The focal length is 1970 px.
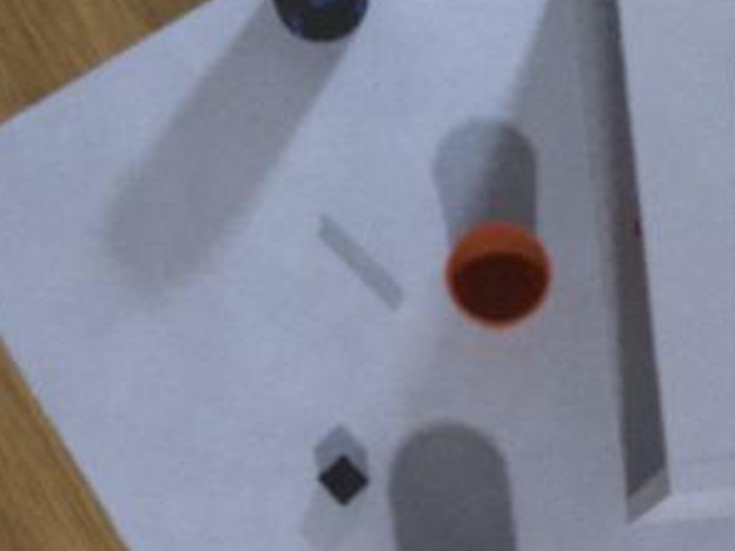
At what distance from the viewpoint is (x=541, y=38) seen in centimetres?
132.3

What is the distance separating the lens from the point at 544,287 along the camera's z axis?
1.217 m

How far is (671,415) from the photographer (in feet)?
3.140

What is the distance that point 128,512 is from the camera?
50.59 inches

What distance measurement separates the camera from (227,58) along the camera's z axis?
1334 mm

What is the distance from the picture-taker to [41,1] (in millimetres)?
2176

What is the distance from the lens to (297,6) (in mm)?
1252

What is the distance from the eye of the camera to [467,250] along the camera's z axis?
1.242 m
